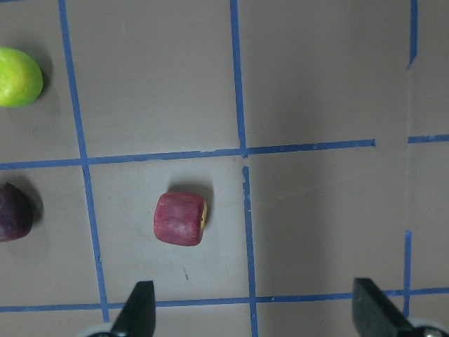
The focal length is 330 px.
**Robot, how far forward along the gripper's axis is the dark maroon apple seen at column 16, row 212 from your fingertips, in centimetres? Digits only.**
29.6

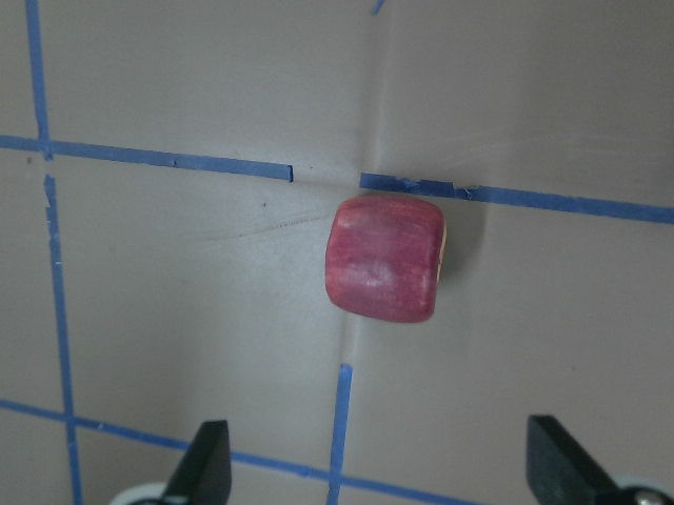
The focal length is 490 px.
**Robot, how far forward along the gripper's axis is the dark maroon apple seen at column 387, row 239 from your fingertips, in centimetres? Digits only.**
11.2

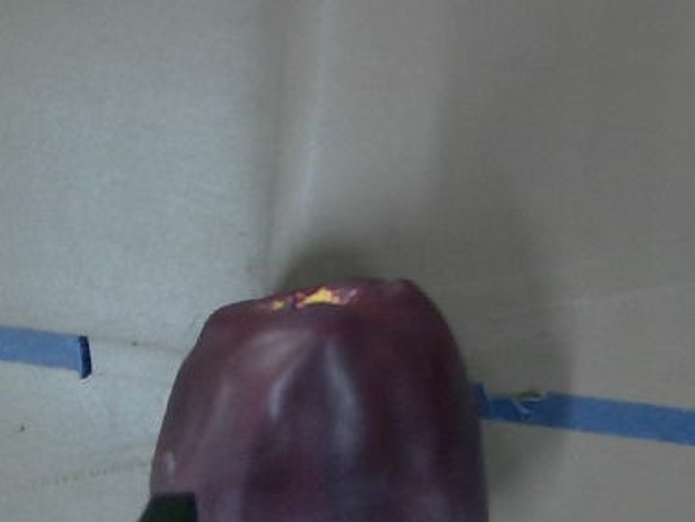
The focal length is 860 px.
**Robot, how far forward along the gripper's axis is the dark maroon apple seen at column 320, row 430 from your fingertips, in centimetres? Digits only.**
2.5

